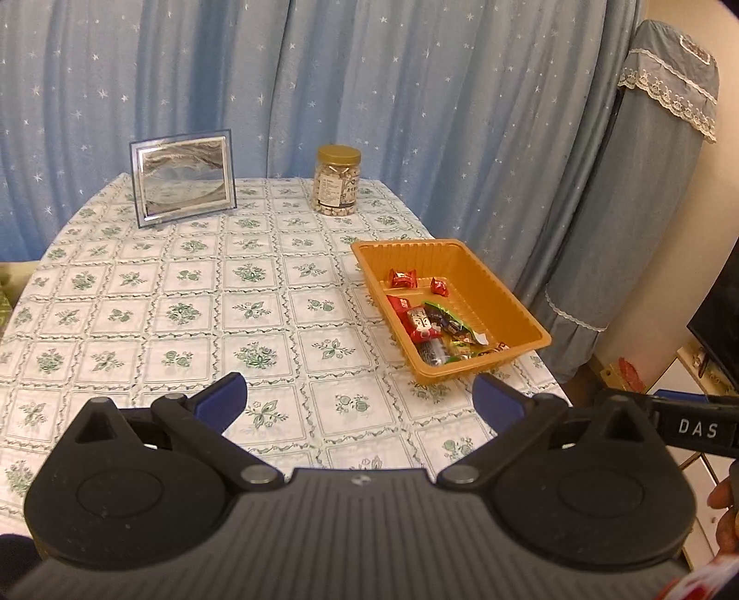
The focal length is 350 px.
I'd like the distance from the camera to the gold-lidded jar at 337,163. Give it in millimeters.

Maybe 684 mm.

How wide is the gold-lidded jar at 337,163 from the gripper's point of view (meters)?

That'd be about 0.096 m.

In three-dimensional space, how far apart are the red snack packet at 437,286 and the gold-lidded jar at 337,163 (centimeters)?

About 33.4 cm, straight-line.

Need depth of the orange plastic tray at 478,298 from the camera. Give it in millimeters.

The orange plastic tray at 478,298 sits about 540 mm away.

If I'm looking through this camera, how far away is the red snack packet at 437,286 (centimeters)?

It's roughly 56.4 cm from the lens.

